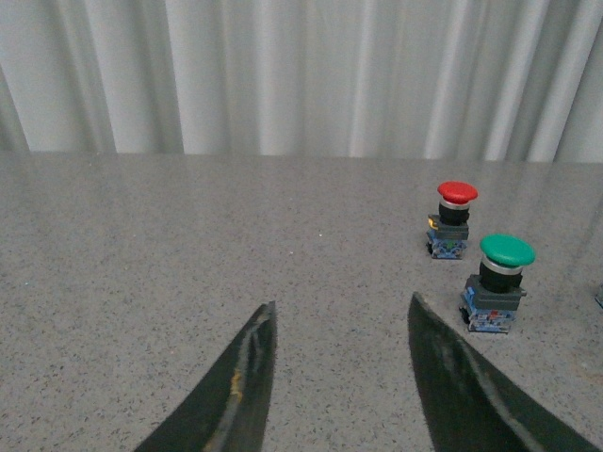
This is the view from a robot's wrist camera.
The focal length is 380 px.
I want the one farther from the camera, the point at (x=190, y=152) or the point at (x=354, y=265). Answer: point at (x=190, y=152)
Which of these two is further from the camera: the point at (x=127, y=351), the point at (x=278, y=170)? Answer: point at (x=278, y=170)
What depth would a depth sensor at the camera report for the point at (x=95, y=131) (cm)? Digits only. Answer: 71.1
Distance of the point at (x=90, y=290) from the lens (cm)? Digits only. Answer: 34.3
